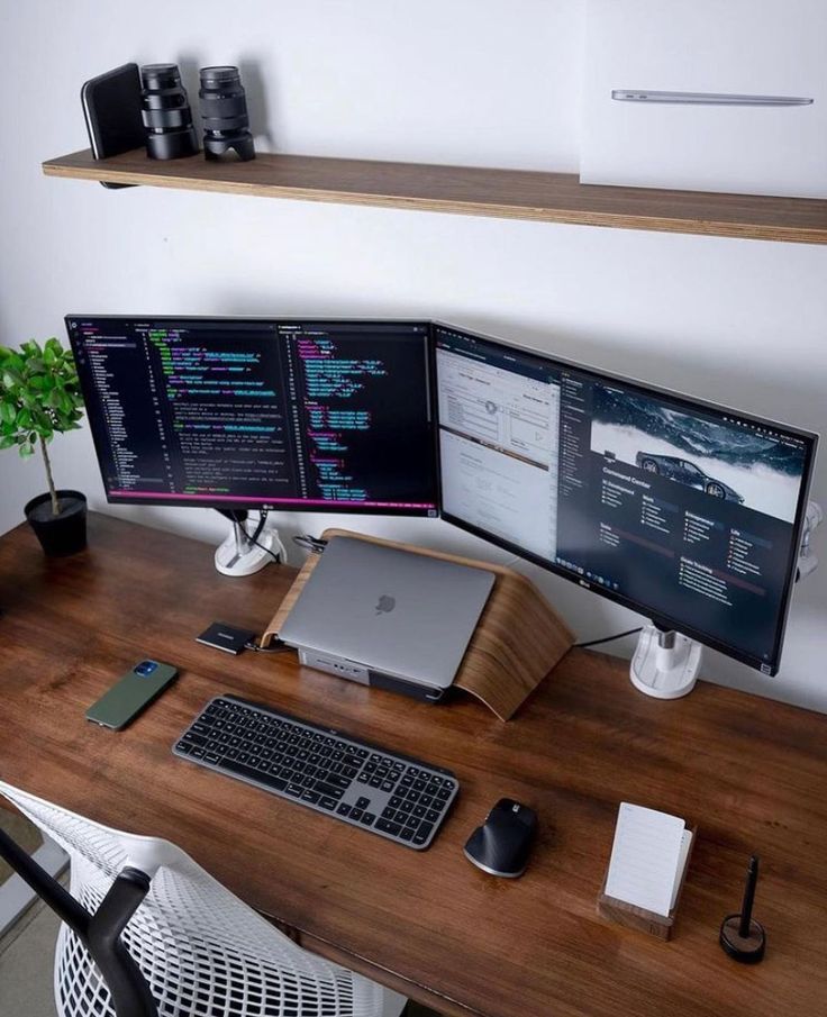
Is the silver laptop on shelf at (387, 617) more than 0.2 metres in width? Answer yes or no. yes
Can you tell me which is farther away, the silver laptop on shelf at (387, 617) or the white notepad at (647, 859)? silver laptop on shelf
